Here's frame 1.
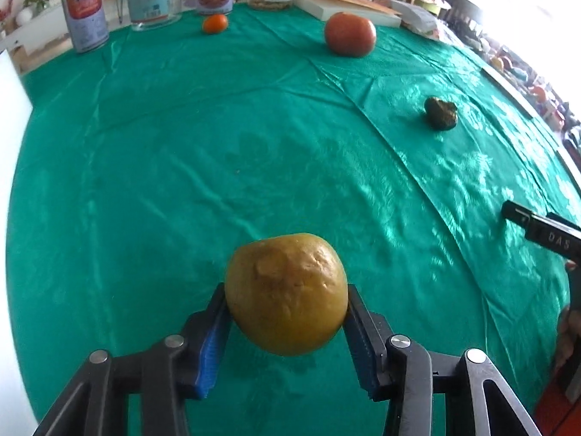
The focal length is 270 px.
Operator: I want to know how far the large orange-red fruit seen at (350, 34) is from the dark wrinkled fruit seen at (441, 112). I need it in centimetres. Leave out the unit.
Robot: 14.3
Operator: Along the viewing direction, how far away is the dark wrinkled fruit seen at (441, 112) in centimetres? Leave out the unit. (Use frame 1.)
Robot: 22.4
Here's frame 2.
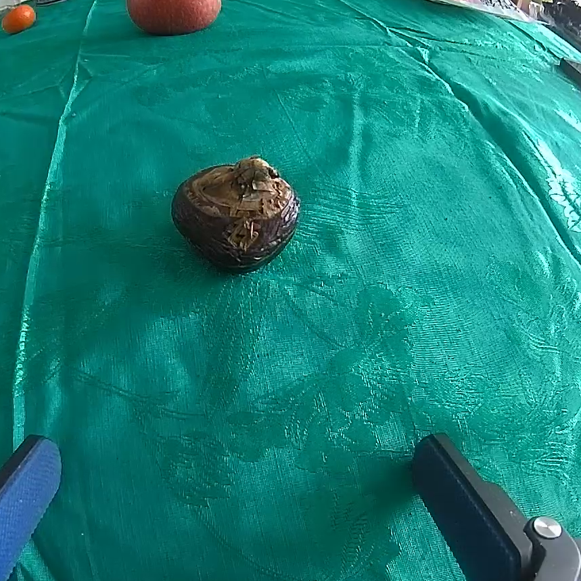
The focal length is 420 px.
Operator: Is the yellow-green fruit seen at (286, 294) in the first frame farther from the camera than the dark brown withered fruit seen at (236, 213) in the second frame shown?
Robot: No
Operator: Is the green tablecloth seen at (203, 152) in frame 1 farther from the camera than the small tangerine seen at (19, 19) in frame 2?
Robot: No
